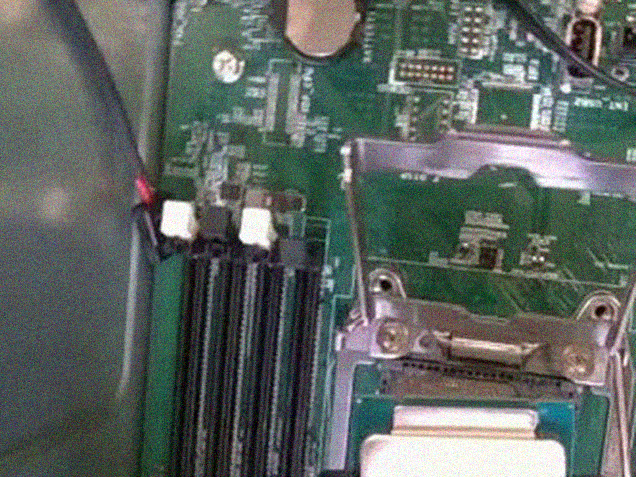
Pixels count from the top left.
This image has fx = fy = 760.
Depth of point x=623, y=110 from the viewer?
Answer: Roughly 0.181m
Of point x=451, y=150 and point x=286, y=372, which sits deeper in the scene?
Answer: Point x=286, y=372
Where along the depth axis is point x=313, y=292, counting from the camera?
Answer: Roughly 0.199m
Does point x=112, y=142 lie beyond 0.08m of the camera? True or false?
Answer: True
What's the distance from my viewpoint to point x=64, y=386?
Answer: Roughly 0.181m
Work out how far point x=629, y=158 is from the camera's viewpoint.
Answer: Roughly 0.181m
